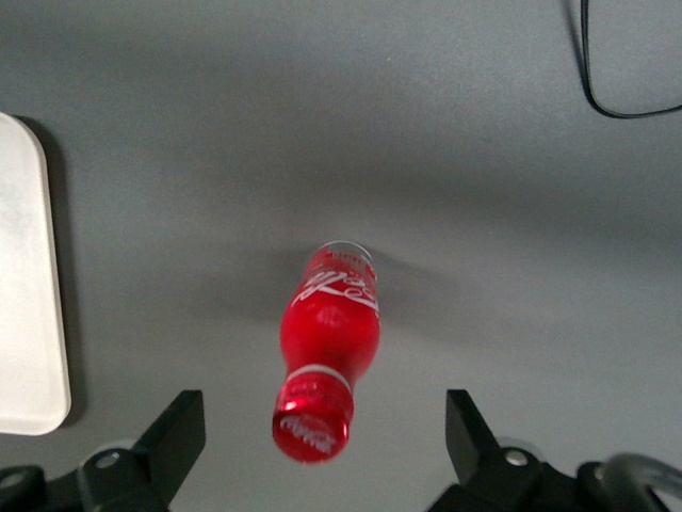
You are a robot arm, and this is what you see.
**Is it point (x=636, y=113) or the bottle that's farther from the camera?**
point (x=636, y=113)

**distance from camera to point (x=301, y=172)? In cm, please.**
29.5

